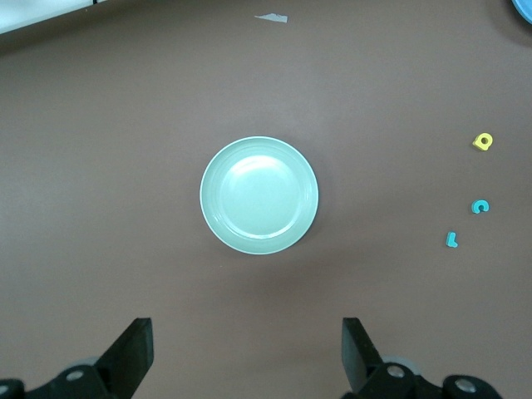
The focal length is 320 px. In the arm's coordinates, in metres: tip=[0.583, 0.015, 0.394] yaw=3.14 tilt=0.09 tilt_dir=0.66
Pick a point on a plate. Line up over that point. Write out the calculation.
Plate: pixel (259, 184)
Where the gripper would land: (279, 206)
Offset right in the image ≈ -0.032 m
Offset up in the image ≈ 0.037 m
Image right, in the arm's axes = (cos(yaw), sin(yaw)) = (cos(3.14), sin(3.14)) = (-1.000, 0.002)
Image up, in the arm's axes = (-sin(yaw), cos(yaw)) = (-0.002, -1.000)
Move = offset right × image right + offset up × image up = -0.032 × (-1.000, 0.002) + 0.037 × (-0.002, -1.000) = (0.032, -0.037) m
Target = tip + move = (0.583, 0.015) + (0.032, -0.037) = (0.615, -0.022) m
Distance to move = √(0.032² + (-0.037)²) = 0.049 m
Lined up to begin with (within 0.02 m)? 0.049 ≥ 0.02, so no
